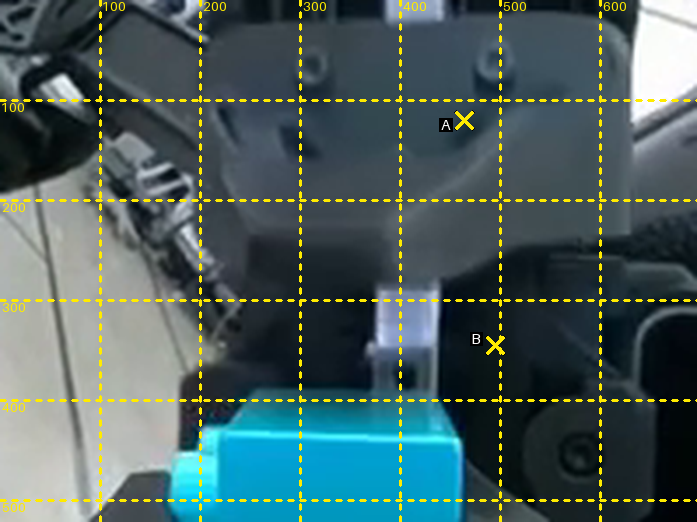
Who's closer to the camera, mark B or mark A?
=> Out of mark B and mark A, closest to the camera is mark A.
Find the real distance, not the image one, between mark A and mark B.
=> Mark A and mark B are 4.0 cm apart.
